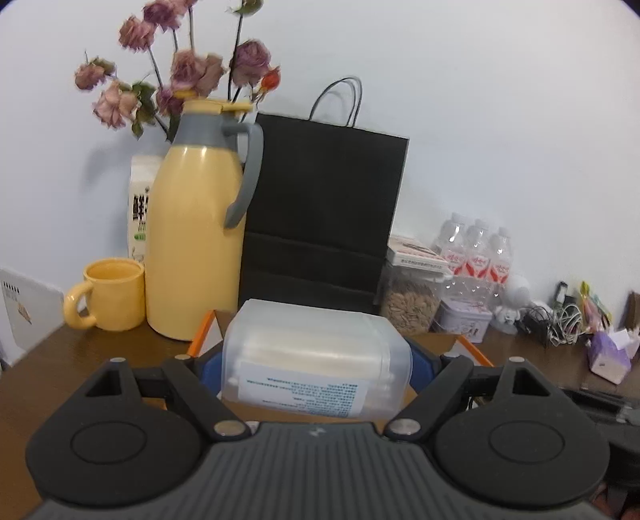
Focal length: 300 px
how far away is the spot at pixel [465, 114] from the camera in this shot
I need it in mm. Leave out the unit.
523
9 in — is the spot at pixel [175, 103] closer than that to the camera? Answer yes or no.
no
